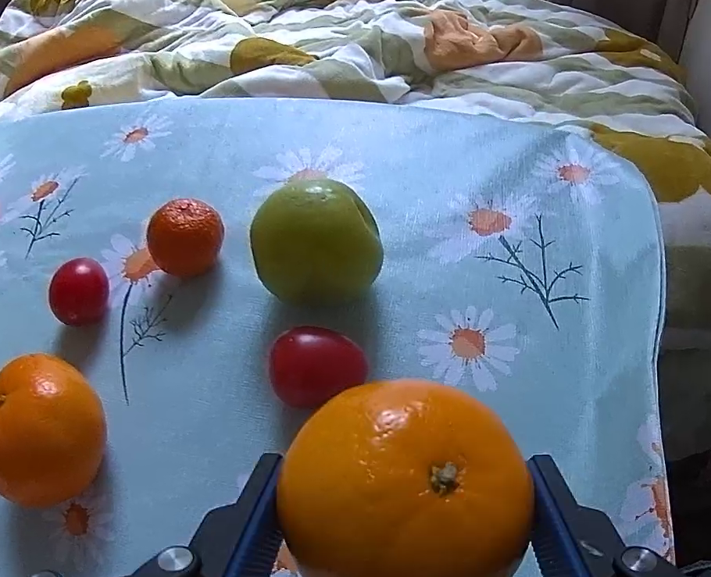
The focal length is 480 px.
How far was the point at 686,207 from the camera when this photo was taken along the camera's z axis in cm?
36.2

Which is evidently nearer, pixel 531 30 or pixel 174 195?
pixel 174 195

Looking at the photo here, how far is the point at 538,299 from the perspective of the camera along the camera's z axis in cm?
20.3

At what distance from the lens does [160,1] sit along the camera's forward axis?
0.819 metres

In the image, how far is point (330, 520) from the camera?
0.274ft

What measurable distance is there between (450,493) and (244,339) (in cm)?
13.3

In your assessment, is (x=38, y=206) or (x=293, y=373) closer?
(x=293, y=373)

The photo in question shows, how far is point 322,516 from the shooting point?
85mm

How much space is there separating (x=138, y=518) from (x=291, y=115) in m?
0.253

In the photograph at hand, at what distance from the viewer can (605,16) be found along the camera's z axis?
1.042 m

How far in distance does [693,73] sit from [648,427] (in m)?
1.199

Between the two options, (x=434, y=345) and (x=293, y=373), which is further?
(x=434, y=345)

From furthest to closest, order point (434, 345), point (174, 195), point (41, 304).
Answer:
point (174, 195) > point (41, 304) > point (434, 345)

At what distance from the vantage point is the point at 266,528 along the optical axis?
9.0cm

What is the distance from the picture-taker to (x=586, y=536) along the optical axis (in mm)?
72

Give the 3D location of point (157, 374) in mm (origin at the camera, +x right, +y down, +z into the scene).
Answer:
(-84, 34, 189)

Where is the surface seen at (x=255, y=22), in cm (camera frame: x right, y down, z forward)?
(-22.6, -58.1, 91.5)

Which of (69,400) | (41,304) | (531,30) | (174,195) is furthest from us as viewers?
(531,30)

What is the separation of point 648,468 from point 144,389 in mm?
187

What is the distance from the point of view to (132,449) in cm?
16.8

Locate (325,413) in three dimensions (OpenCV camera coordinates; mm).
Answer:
(-7, 27, 104)

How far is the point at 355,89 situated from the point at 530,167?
0.398 metres

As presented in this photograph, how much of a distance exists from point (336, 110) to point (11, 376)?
9.75 inches
